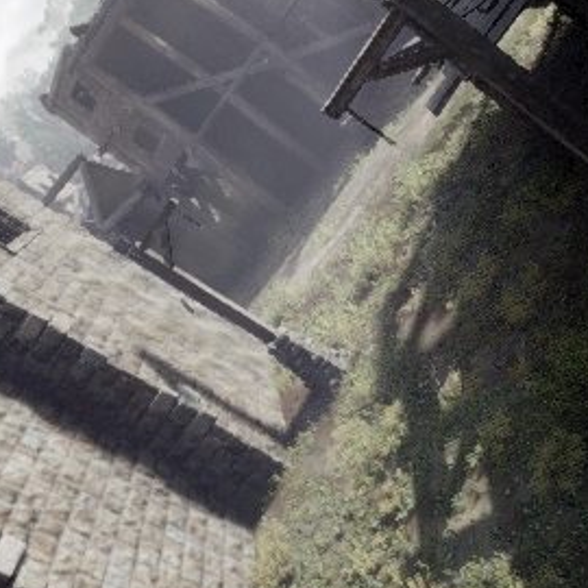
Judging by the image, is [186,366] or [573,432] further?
[186,366]

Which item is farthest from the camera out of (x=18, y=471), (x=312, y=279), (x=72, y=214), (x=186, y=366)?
(x=72, y=214)

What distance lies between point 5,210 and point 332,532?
10360 mm

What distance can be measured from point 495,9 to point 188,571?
10.5 metres

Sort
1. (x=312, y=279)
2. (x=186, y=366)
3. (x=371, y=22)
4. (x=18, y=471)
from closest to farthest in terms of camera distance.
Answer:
(x=18, y=471)
(x=186, y=366)
(x=312, y=279)
(x=371, y=22)

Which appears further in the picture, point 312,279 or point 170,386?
point 312,279

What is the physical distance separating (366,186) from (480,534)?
14.0 meters

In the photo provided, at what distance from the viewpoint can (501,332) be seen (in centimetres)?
1125

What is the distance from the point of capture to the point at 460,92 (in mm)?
19306

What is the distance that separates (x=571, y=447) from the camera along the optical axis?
325 inches

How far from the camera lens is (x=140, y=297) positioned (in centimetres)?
1676

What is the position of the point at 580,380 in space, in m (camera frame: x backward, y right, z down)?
(-9.01, 3.63, 1.10)

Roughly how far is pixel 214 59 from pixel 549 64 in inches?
571

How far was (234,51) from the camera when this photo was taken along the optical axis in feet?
93.4

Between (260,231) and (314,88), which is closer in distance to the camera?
(314,88)

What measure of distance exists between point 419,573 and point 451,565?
48 cm

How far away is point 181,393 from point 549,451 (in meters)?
7.50

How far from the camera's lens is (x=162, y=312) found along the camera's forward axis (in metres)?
16.8

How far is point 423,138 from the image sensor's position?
19.7m

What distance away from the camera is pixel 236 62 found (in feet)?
93.9

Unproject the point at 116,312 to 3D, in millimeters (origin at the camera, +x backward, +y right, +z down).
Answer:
(-15114, -3906, 403)

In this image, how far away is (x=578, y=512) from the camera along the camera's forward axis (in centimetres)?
779

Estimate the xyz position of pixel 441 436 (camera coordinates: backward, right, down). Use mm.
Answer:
(-10881, 2261, 2211)
